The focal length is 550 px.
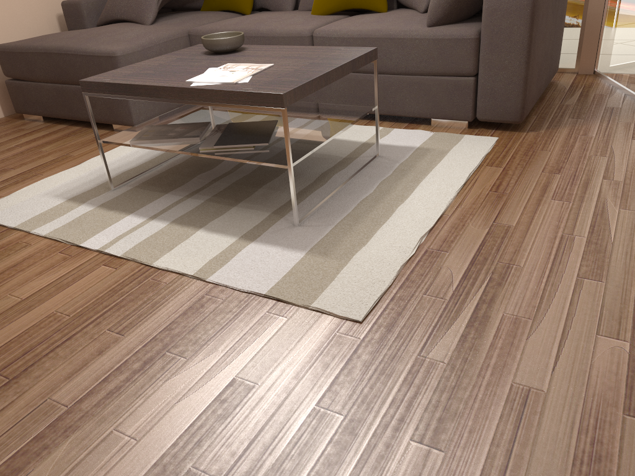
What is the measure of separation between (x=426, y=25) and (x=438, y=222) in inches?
56.7

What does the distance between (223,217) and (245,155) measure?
0.29 metres

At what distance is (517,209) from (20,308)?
1.93 metres

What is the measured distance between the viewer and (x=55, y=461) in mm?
1325

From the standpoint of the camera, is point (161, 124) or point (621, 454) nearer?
point (621, 454)

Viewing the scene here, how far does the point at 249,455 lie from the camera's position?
1.29 m

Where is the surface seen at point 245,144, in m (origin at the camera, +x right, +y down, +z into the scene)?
(-0.31, -0.41, 2.38)

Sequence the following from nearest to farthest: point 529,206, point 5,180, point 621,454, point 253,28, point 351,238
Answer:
point 621,454 < point 351,238 < point 529,206 < point 5,180 < point 253,28

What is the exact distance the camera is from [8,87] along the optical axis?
4054 mm

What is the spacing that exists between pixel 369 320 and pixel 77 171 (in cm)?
212

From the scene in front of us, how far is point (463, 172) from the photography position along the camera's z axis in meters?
2.62

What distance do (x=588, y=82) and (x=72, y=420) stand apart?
151 inches

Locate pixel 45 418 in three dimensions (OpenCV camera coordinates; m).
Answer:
(-0.72, 0.48, 1.45)

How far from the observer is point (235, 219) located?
2.37m

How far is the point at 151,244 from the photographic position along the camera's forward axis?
2234mm

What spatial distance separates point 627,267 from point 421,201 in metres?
0.84

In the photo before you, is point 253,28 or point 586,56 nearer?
point 253,28

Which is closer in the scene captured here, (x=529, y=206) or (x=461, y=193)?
(x=529, y=206)

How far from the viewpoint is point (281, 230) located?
2.26 m

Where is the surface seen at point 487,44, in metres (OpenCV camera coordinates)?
(0.90, -1.02, 2.91)

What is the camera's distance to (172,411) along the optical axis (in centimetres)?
144

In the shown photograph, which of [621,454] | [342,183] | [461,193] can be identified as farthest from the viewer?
[342,183]

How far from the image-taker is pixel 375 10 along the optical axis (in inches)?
144
